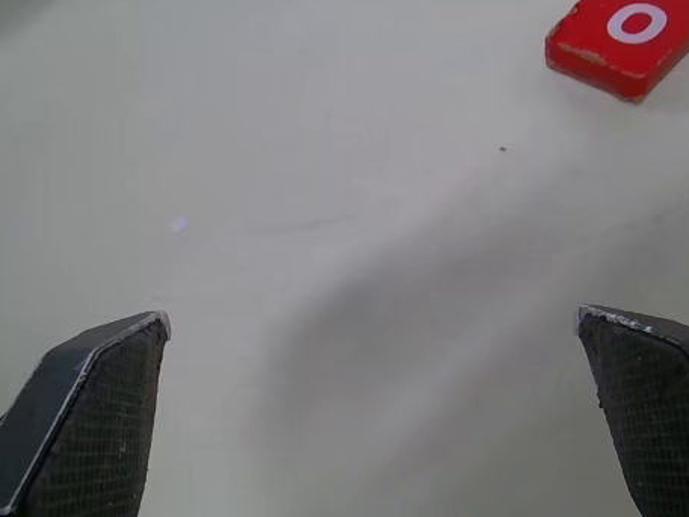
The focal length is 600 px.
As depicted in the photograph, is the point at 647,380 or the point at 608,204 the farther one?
the point at 608,204

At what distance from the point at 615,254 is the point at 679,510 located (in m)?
0.073

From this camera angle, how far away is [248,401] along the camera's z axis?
0.472 ft

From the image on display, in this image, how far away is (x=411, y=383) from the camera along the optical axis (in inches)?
5.29

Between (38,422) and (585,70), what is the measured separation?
0.511 feet

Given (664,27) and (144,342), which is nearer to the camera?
(144,342)

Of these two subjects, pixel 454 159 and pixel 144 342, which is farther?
pixel 454 159

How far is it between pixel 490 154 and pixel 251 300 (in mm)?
74

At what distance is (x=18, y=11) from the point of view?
264 millimetres

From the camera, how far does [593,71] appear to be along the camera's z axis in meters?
0.162

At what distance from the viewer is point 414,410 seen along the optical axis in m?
0.131

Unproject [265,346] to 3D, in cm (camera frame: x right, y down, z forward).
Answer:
(-2.0, 2.3, 15.1)

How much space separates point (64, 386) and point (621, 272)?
116mm

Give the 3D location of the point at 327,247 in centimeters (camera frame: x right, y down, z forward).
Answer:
(-0.5, -0.3, 16.0)

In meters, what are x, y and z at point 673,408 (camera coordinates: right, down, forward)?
(0.042, 0.019, 0.076)

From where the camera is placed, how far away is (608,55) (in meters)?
0.159

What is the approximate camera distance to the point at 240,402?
0.144 m

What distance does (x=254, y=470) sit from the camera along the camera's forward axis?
13.4 centimetres

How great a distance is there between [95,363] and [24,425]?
0.011m

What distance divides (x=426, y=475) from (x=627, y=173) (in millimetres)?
87

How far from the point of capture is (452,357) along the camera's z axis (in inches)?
5.29
